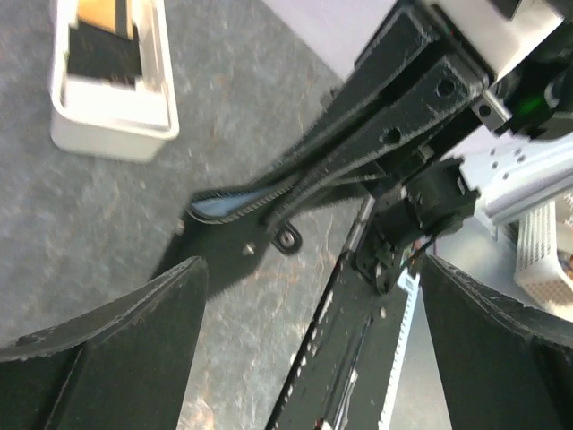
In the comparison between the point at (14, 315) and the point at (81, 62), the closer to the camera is the point at (14, 315).
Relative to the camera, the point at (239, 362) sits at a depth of 358 mm.
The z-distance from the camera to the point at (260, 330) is 385 mm.
